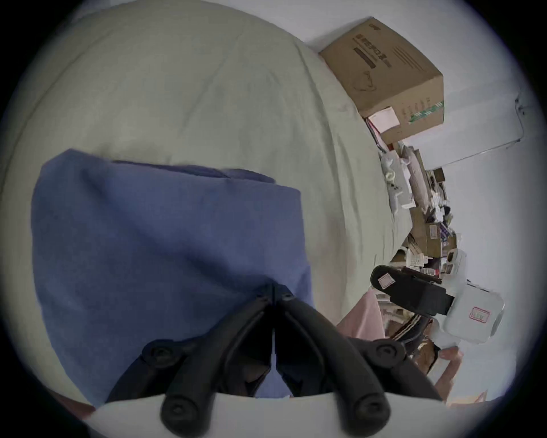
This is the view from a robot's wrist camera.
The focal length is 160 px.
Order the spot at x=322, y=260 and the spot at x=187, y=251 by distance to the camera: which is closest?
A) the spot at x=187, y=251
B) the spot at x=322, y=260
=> A
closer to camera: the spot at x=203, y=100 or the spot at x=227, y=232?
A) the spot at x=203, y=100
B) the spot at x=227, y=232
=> B
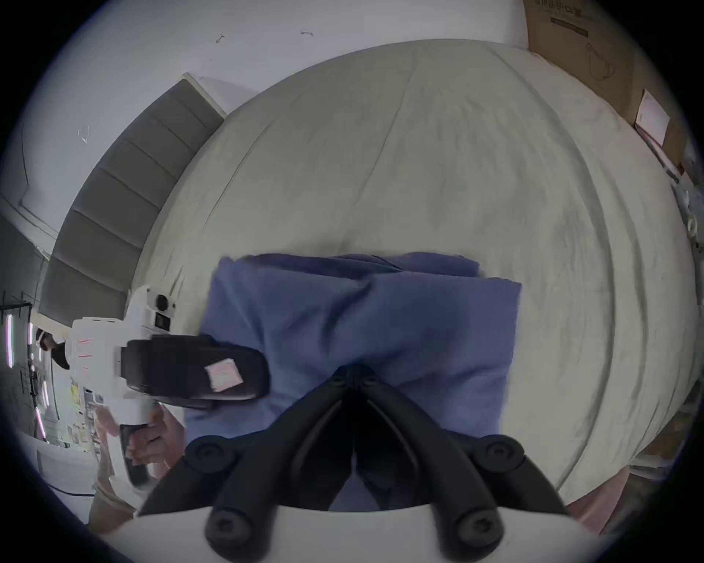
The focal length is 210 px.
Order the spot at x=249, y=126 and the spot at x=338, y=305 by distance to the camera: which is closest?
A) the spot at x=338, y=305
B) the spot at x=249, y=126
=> A
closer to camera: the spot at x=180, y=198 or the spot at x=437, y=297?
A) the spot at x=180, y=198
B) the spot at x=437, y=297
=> B
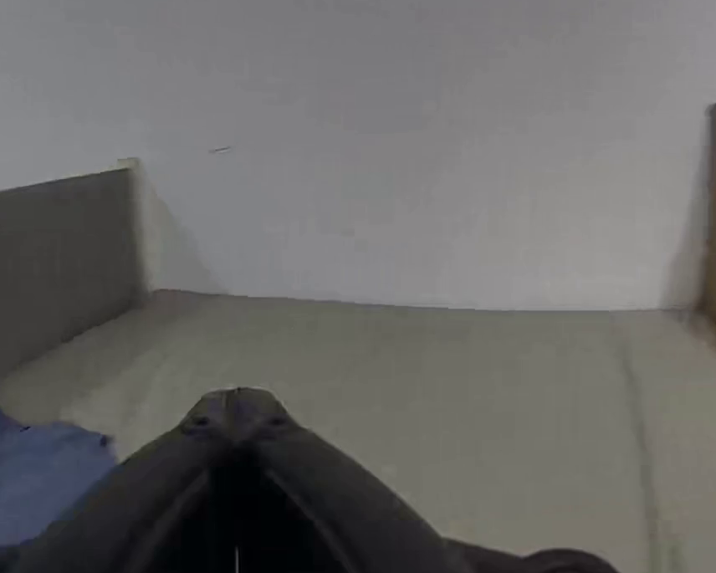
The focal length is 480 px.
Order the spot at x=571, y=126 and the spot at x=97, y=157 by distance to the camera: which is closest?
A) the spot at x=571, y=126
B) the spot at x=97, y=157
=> A
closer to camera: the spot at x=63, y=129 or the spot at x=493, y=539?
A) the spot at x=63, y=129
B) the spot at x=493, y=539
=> B
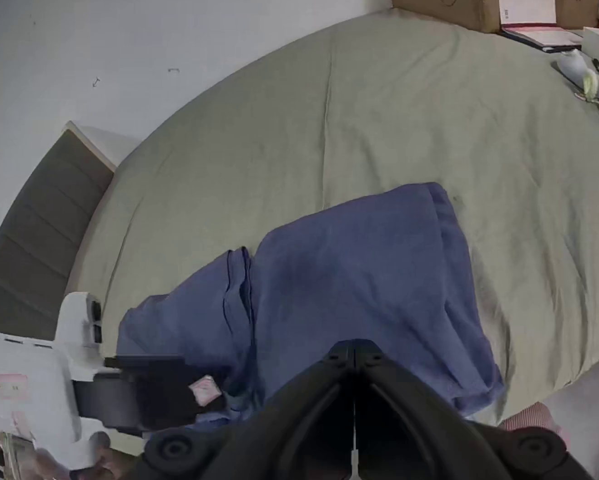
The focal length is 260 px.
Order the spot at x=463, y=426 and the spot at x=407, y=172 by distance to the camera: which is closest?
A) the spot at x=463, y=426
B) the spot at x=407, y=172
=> A
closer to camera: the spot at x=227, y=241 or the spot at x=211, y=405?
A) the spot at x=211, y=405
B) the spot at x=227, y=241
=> A
